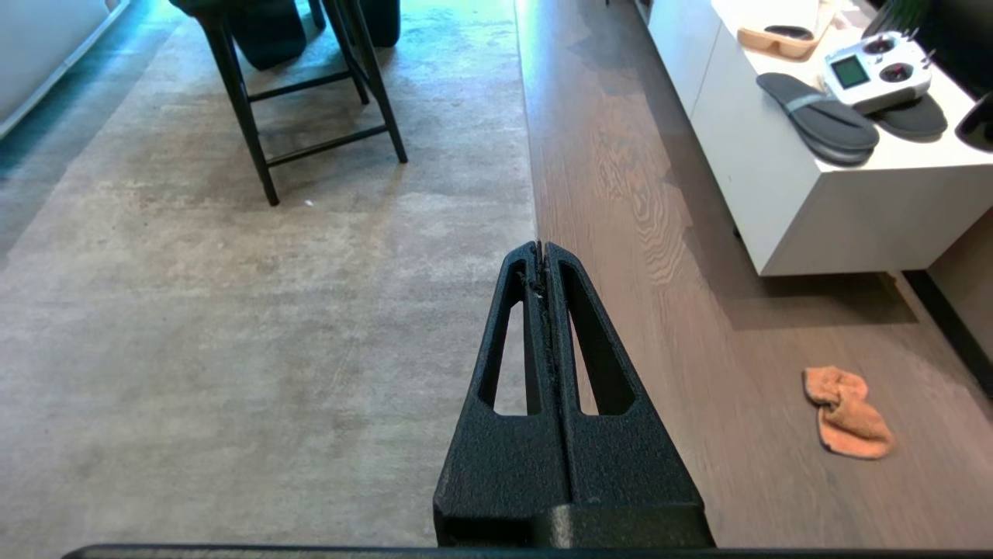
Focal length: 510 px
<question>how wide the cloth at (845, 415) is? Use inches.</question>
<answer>around 4.2 inches</answer>
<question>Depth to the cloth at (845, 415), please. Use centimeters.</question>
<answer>around 98.3 centimeters</answer>
